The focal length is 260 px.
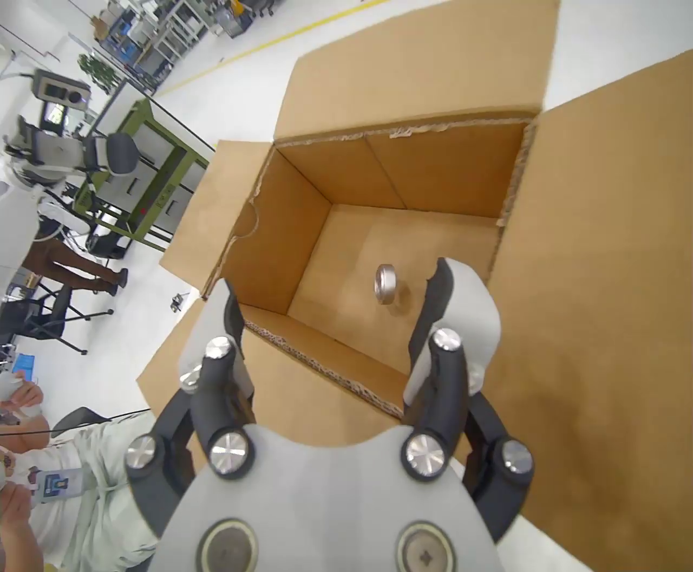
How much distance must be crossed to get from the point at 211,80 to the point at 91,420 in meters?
3.71

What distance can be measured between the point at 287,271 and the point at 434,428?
0.38 meters

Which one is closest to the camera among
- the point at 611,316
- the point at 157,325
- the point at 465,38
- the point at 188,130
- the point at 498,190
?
the point at 611,316

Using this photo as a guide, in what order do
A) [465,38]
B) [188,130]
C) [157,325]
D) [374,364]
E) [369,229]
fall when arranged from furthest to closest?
[157,325] → [188,130] → [369,229] → [374,364] → [465,38]

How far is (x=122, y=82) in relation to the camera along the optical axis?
1346 mm

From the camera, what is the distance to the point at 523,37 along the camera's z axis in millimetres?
176

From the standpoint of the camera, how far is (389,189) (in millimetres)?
347

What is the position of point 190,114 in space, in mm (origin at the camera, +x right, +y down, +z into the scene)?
(-1780, -1904, 3009)

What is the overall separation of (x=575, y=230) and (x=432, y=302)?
0.09 metres

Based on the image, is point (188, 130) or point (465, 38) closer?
point (465, 38)

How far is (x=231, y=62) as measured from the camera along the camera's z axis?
2.91m

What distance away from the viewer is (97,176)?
126.3 cm

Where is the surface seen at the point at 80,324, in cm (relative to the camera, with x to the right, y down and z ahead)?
(-276.7, 56.5, 260.5)

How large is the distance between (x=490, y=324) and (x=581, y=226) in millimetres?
86

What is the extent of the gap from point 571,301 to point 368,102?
24.8 cm

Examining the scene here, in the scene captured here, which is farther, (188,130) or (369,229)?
(188,130)

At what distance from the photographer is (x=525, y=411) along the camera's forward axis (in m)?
0.11

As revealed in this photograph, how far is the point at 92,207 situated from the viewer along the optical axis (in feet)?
4.23

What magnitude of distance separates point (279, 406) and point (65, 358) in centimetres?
374.1

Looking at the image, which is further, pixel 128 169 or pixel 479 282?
pixel 128 169

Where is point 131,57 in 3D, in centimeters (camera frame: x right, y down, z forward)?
(-353.4, -367.8, 403.5)

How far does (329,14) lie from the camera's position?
6.690 feet

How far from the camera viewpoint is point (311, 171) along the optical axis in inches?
14.94
